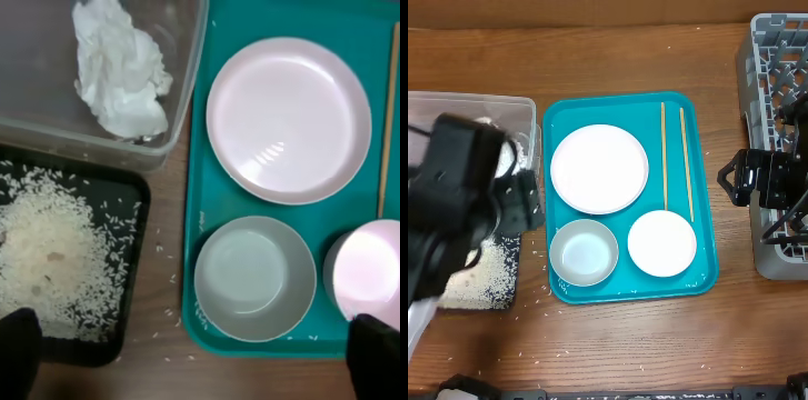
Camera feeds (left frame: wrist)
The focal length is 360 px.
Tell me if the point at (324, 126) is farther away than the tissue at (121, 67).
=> Yes
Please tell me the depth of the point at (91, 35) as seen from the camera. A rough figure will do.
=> 13 inches
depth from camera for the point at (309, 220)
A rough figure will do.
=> 16 inches
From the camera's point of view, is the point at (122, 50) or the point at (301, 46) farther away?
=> The point at (301, 46)
